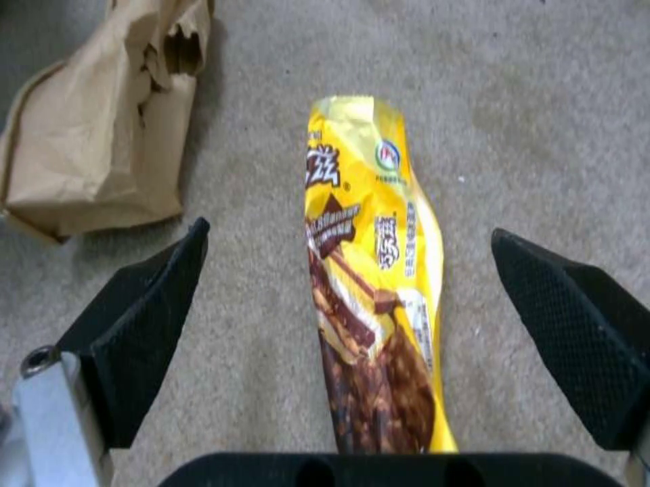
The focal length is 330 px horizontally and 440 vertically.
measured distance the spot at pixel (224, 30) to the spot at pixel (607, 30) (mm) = 314
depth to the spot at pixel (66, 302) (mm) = 174
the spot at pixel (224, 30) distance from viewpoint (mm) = 264
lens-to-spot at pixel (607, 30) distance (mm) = 271
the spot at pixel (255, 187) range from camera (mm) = 210
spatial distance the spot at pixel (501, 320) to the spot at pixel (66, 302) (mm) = 236
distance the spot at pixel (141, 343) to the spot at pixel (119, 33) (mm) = 153
